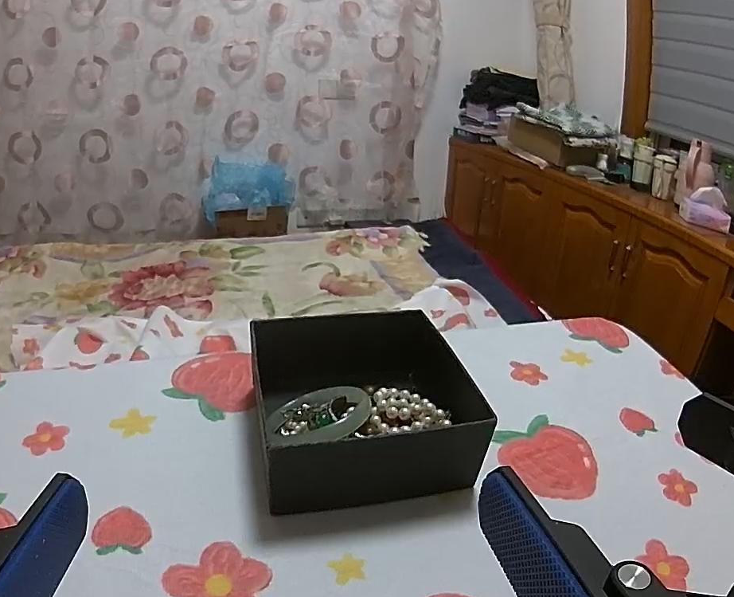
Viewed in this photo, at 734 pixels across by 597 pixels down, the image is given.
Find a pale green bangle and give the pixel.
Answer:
[326,413]

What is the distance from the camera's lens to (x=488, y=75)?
2.053 meters

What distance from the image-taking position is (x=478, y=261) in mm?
1383

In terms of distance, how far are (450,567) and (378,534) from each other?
0.147 feet

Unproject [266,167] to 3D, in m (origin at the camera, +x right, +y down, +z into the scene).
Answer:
(-0.424, -0.574, 2.053)

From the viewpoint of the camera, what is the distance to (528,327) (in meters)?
0.478

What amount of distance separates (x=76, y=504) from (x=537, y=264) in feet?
6.296

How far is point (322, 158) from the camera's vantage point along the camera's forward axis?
213.5 cm

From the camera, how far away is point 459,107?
226.7 centimetres

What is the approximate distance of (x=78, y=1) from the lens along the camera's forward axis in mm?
1466

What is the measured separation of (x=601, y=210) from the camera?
4.920 ft

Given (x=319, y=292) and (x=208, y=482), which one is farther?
(x=319, y=292)

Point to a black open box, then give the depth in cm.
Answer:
[368, 460], 24.6 cm

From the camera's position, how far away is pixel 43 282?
41.36 inches

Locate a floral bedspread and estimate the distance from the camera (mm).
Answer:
(189,280), 1162 mm

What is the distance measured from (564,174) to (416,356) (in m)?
1.524

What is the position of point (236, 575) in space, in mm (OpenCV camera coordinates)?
(-62, 141, 214)

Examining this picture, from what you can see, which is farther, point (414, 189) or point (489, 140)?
point (414, 189)

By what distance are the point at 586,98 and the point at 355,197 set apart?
1190 millimetres

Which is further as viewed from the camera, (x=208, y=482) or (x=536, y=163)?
(x=536, y=163)
